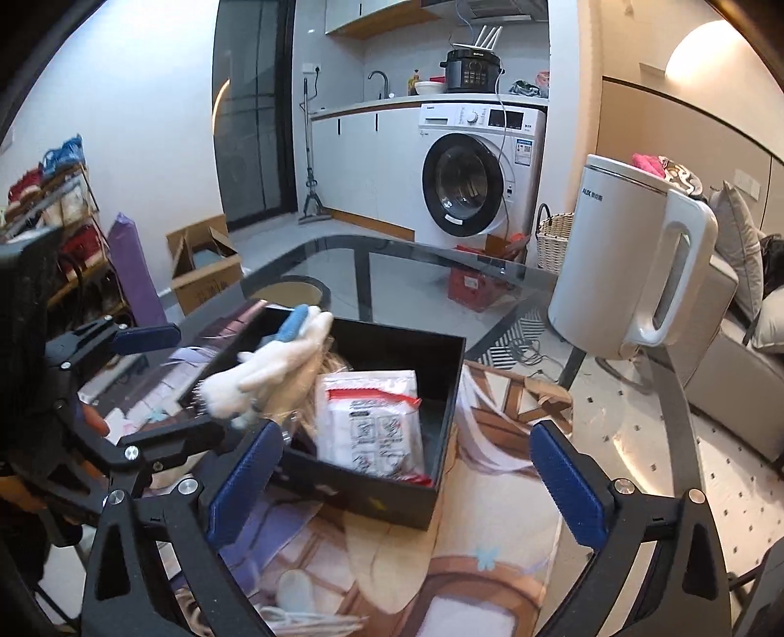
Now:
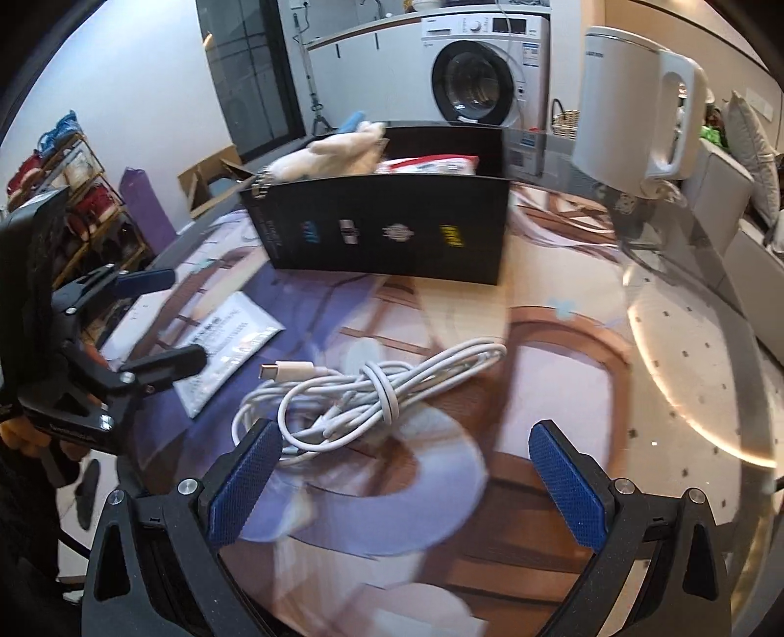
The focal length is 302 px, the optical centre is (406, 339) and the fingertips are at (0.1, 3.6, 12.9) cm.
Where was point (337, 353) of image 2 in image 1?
[273, 580]
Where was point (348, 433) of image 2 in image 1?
out of view
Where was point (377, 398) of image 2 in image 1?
out of view
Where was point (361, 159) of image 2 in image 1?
[299, 375]
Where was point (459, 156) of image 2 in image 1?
[403, 381]
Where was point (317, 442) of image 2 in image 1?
out of view
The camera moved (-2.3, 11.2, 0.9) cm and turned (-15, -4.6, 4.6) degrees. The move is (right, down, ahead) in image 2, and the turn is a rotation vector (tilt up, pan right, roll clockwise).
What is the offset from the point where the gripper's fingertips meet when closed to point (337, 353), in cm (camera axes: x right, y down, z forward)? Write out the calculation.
Same point in image 1: (273, 580)
Lens distortion: too large to triangulate
Estimated depth ≈ 16.7 cm
Right of the camera = (x − centre x) × depth ÷ focal length = (337 − 406) × 16.7 ÷ 302 = -3.8 cm
Down from the camera = (y − centre y) × depth ÷ focal length = (353 − 339) × 16.7 ÷ 302 = 0.8 cm
From the fingertips = (right, down, depth) − fingertips = (-3.8, 0.8, 16.7) − (0.1, 3.6, 12.9) = (-3.9, -2.8, 3.8) cm
Between the fingers? no
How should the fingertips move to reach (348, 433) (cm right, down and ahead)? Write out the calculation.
Same point in image 1: out of view, so can't triangulate
Estimated depth ≈ 12.4 cm
Right of the camera ≈ -2.5 cm
Down from the camera ≈ 4.1 cm
From the fingertips = (right, down, depth) − fingertips = (-2.5, 4.1, 12.4) − (0.1, 3.6, 12.9) = (-2.6, 0.5, -0.5) cm
Between the fingers? maybe
